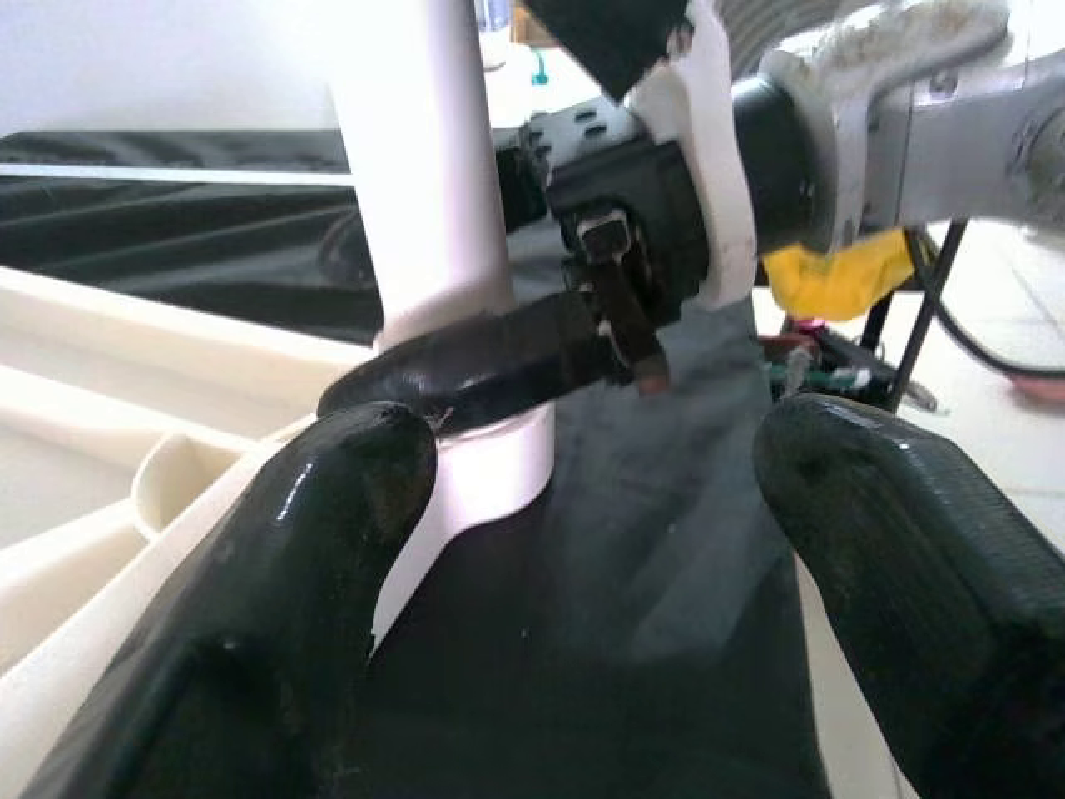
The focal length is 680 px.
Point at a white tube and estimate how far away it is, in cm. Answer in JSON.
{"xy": [408, 84], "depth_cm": 15.8}
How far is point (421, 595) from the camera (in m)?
0.20
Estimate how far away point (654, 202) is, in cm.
16.1
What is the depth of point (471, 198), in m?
0.18
